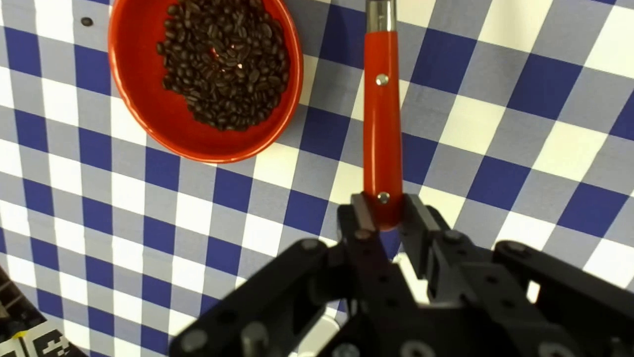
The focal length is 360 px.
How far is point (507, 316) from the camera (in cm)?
8.5
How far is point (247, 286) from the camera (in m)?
0.099
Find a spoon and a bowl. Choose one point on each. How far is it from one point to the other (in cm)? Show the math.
Spoon: pixel (381, 124), depth ≈ 16.4 cm
Bowl: pixel (136, 74), depth ≈ 31.5 cm
Offset in the image plane ≈ 19.6 cm
Depth offset = 31.5 - 16.4 = 15.1 cm
Straight-line distance = sqrt(offset in the image plane^2 + depth offset^2) = sqrt(19.6^2 + 15.1^2) = 24.7 cm
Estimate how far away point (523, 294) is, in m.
0.094
